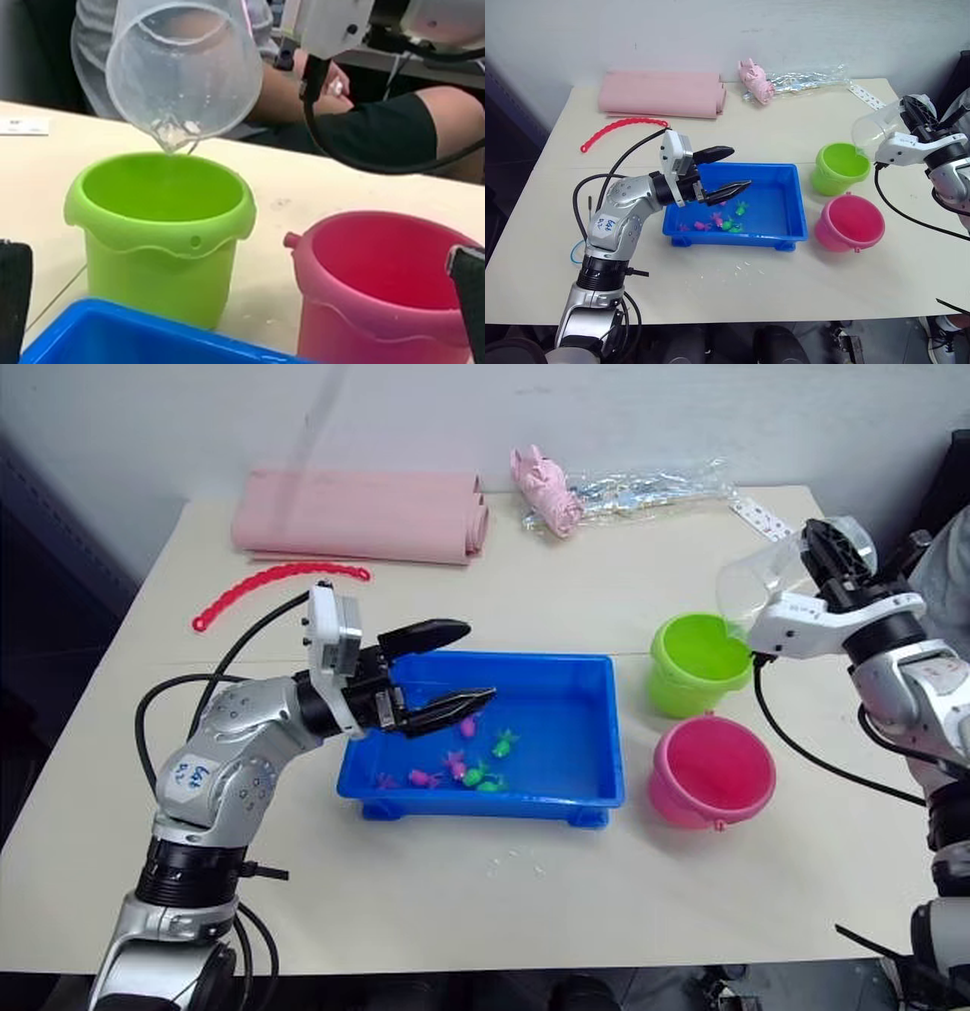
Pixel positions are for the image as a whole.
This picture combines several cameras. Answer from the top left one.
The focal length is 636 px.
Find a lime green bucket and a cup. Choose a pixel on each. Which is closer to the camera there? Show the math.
Lime green bucket: at (160, 230), depth ≈ 36.0 cm
Cup: at (184, 49), depth ≈ 41.2 cm
Compare the depths: 36.0 < 41.2
Closer to the camera: lime green bucket
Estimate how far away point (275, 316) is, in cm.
44.7
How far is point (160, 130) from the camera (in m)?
0.439
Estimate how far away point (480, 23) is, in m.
0.342
